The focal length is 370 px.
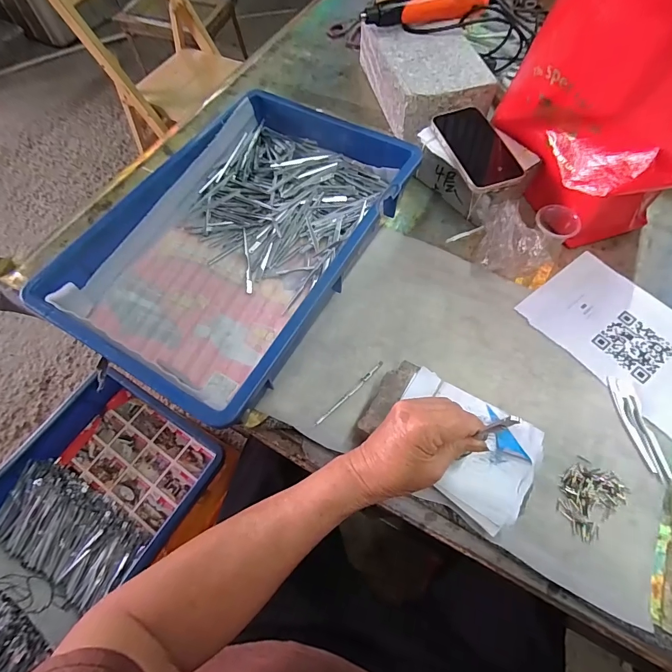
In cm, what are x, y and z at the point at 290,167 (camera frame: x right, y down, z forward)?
(-6.4, -23.5, 52.1)

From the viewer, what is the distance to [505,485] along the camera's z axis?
1.096ft

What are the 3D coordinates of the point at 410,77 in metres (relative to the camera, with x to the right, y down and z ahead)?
(0.107, -0.371, 0.536)

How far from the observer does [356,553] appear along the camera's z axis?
80.5 cm

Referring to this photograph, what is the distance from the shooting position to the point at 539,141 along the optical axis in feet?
1.583

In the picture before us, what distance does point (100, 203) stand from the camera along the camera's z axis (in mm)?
545

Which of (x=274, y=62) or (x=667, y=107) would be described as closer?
(x=667, y=107)

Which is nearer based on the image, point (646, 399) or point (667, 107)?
point (667, 107)

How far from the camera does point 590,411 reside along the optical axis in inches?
15.98

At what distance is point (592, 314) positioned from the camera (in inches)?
17.93

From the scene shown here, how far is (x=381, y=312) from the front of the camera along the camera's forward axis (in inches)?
18.09

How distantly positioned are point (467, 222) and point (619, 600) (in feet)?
1.452

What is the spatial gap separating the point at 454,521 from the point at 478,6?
73.3cm

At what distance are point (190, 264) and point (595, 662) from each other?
3.296ft

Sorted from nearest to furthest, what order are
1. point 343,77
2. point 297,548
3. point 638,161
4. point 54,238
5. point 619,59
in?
1. point 297,548
2. point 619,59
3. point 638,161
4. point 54,238
5. point 343,77

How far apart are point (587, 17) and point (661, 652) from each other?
0.559 m

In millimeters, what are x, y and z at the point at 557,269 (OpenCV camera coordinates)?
(287, -86, 484)

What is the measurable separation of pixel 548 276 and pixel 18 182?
1.482 metres

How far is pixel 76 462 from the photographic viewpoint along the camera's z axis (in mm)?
636

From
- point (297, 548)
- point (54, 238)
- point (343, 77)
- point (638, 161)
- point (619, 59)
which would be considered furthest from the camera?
point (343, 77)

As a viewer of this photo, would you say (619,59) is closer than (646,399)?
Yes

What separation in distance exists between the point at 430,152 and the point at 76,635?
0.593 meters

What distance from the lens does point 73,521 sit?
549mm
